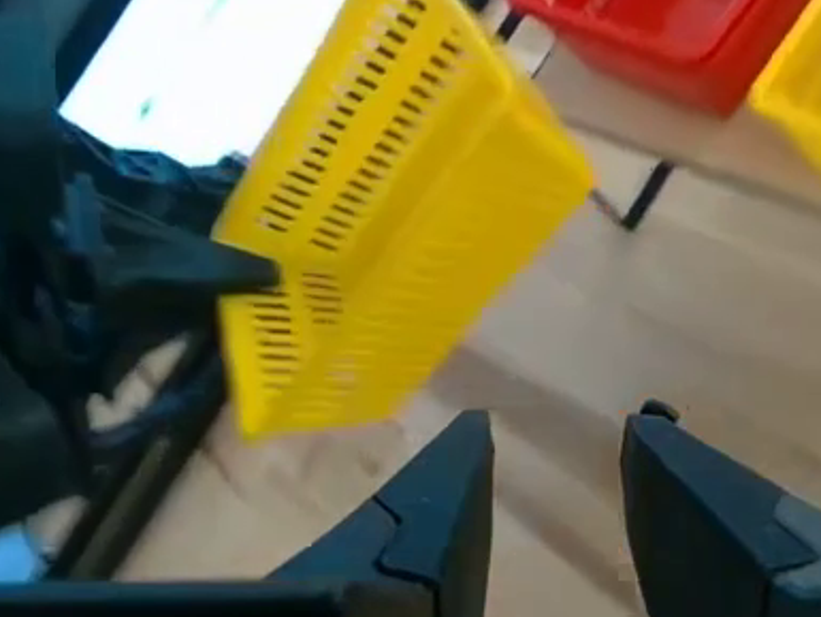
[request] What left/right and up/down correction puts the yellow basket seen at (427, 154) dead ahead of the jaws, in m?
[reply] left: 0.039 / up: 0.017
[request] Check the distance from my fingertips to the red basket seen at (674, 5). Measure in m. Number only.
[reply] 0.298
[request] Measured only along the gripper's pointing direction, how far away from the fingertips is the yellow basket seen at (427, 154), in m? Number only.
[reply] 0.209
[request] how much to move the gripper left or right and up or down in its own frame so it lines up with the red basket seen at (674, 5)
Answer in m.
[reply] right: 0.078 / up: 0.081
